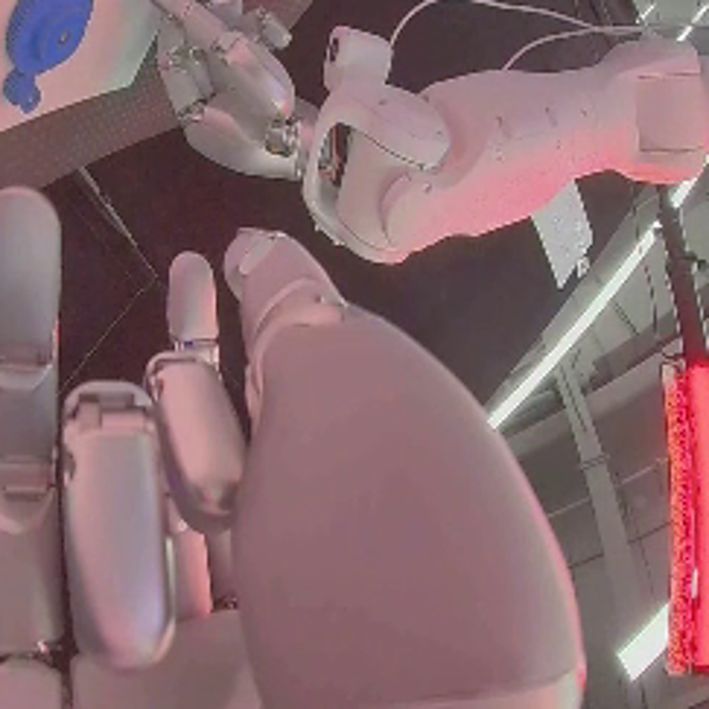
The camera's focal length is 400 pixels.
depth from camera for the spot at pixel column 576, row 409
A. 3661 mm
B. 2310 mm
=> B
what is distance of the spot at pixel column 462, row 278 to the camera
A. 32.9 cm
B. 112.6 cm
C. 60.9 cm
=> B
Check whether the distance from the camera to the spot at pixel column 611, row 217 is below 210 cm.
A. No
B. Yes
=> B
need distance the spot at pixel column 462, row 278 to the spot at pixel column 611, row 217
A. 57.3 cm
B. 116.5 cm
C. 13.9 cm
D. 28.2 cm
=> A
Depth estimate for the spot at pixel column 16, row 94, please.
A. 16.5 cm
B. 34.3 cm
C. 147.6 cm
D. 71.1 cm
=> A
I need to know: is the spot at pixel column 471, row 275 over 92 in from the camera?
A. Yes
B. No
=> B
